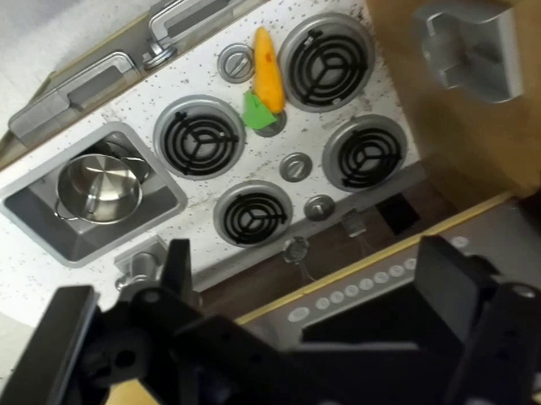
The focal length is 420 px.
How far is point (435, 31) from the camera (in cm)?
31.9
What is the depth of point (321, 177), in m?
0.664
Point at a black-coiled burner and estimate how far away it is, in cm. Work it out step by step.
Position in the image: (369, 155)
Opposite edges: (339, 163), (401, 151)
Size in pixels = √((401 - 339)² + (163 - 151)²) = 63 px
Physical size ≈ 9.2 cm
Depth = focal length × physical size / size in pixels = 420 × 9.2 / 63 = 61.3 cm
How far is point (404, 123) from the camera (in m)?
0.608
